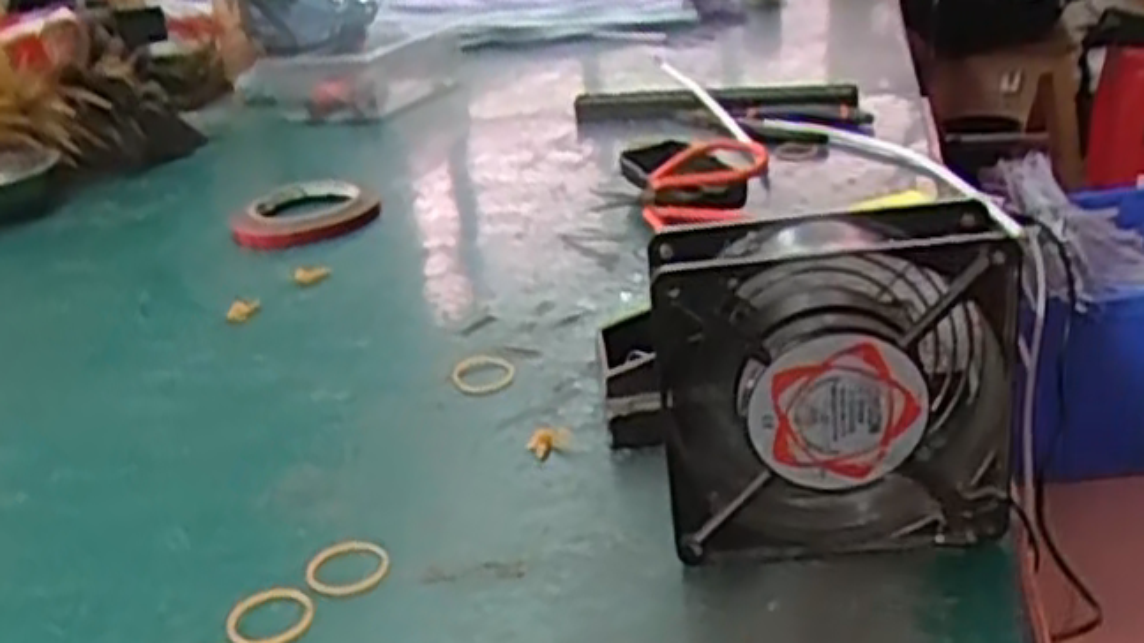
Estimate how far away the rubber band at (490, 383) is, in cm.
57.3
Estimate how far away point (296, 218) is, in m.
0.824
